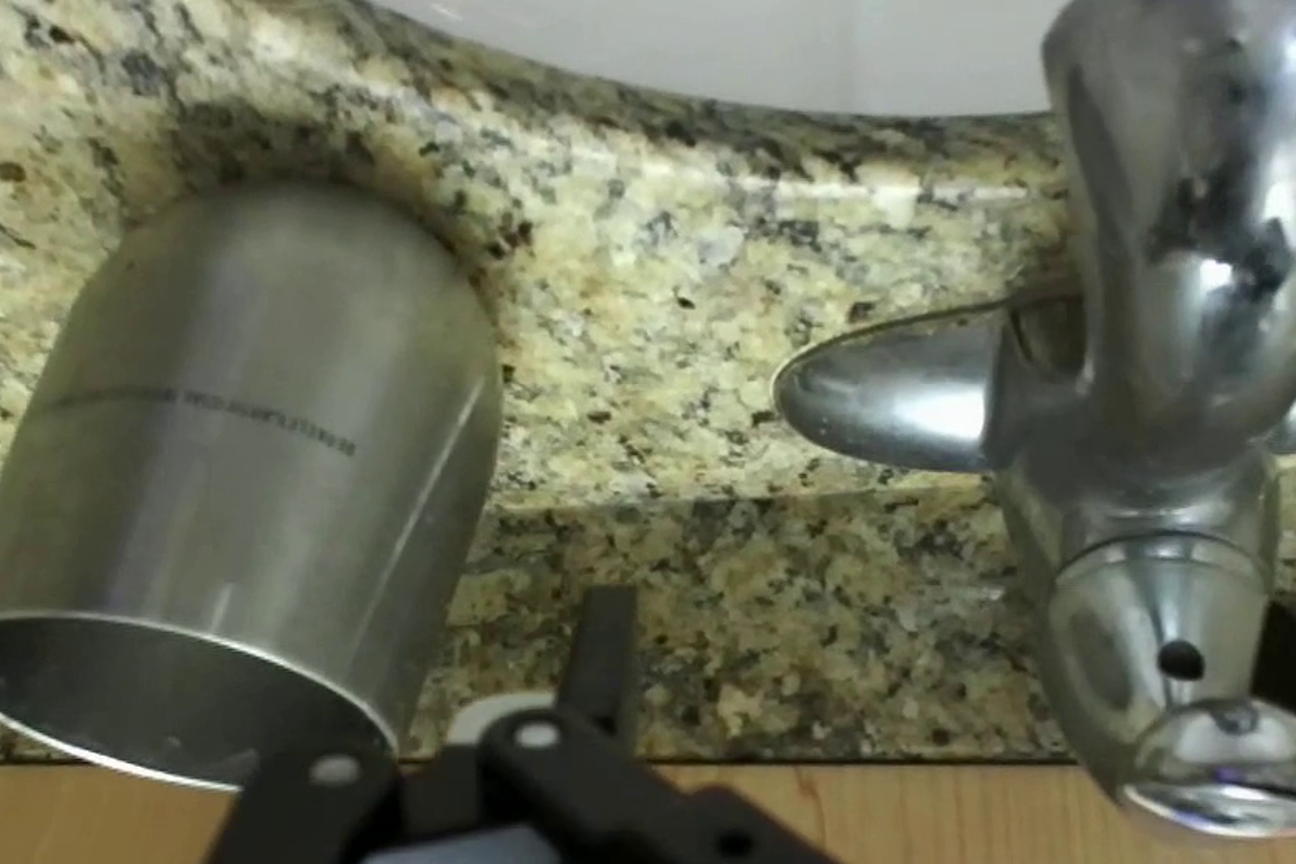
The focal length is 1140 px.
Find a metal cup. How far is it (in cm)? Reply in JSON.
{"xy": [236, 466], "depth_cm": 18.5}
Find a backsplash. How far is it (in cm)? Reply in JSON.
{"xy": [805, 621], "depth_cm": 29.3}
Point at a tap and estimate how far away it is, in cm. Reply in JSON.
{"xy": [1225, 234], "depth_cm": 13.3}
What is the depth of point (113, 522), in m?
0.176
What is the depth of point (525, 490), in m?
0.327
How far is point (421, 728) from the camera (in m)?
0.306
